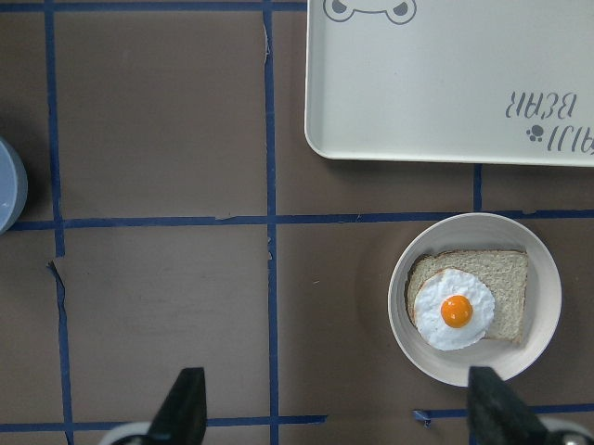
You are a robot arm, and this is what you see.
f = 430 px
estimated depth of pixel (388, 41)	48.8 cm
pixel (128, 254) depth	49.5 cm
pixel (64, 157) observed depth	48.6 cm
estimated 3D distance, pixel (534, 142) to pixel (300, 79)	28.2 cm
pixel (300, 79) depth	49.0 cm
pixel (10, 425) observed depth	50.2 cm
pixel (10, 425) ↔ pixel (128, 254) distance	24.8 cm
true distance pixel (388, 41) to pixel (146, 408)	51.1 cm
